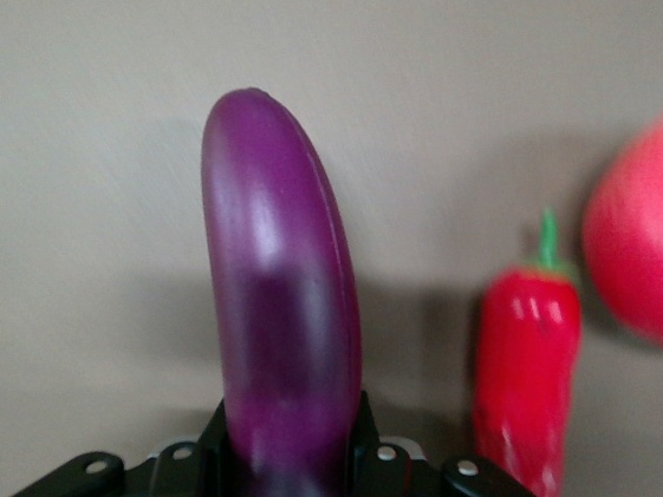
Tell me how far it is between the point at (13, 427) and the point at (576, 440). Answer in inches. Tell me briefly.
roughly 8.3 inches
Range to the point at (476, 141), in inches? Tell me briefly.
Maybe 6.8 inches.
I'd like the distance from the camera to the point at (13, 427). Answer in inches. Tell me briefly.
About 6.5 inches from the camera.
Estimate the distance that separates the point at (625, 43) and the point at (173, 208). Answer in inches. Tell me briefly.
I get 7.2 inches.
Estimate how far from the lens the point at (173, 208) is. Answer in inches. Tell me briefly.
It's about 6.6 inches away.
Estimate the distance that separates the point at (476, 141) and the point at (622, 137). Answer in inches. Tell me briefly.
2.2 inches
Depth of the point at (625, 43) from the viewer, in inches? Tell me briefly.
It's 6.9 inches away.
